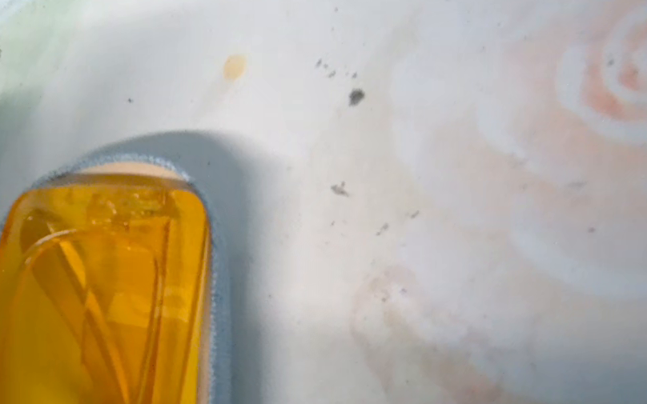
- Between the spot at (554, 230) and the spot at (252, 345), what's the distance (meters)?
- ~0.061 meters
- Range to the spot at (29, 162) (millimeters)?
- Approximately 147 millimeters.
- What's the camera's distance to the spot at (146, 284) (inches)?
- Estimated at 4.0 inches.
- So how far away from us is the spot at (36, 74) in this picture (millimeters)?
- 157 millimeters.
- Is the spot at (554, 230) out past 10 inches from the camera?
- nope
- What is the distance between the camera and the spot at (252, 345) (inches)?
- The camera is 4.6 inches from the spot at (252, 345).
